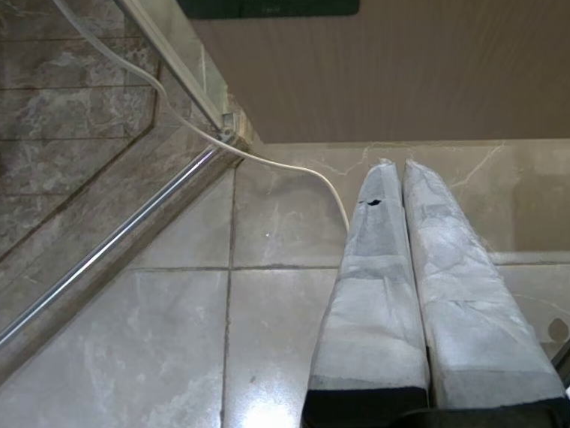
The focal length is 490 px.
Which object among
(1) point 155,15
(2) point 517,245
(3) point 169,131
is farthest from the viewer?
(3) point 169,131

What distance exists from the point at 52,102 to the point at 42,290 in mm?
264

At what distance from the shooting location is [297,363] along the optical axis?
61.7cm

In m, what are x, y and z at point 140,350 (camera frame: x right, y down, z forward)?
(-0.179, 0.172, 0.650)

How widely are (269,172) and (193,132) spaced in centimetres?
11.3

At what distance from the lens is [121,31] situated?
0.74 metres

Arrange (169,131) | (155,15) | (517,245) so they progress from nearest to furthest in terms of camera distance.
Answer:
(155,15), (517,245), (169,131)

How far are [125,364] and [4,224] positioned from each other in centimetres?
24.9

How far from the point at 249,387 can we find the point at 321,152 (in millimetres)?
319

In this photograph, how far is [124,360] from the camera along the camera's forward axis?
650mm

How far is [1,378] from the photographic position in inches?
26.05

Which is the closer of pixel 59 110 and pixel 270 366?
pixel 270 366

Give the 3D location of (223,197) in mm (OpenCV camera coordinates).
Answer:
(-82, -24, 680)

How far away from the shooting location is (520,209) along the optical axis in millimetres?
616

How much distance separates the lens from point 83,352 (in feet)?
2.17

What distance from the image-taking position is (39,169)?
71.0 cm

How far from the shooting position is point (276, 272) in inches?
25.44

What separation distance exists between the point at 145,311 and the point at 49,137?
28.2cm

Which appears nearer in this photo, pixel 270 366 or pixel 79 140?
pixel 270 366

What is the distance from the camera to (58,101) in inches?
28.82

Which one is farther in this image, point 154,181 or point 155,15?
point 154,181

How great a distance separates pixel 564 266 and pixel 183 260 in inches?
19.81

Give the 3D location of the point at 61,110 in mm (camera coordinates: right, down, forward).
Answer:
(-309, -146, 728)
